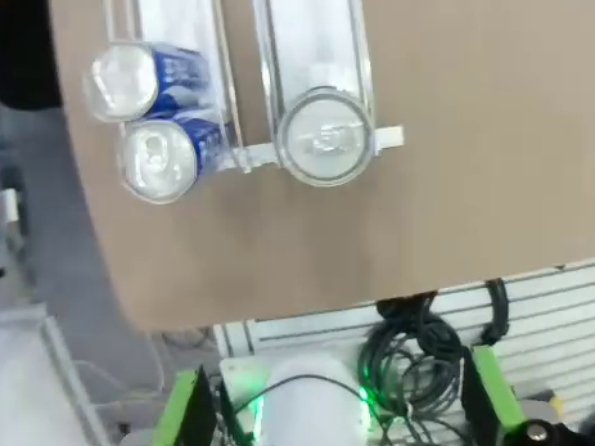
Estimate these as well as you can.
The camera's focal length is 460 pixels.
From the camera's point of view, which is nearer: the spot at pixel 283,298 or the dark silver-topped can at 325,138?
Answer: the dark silver-topped can at 325,138
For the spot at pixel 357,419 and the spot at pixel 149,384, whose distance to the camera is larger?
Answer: the spot at pixel 149,384
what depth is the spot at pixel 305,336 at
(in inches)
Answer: 24.2 in
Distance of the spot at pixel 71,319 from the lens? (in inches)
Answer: 59.1 in
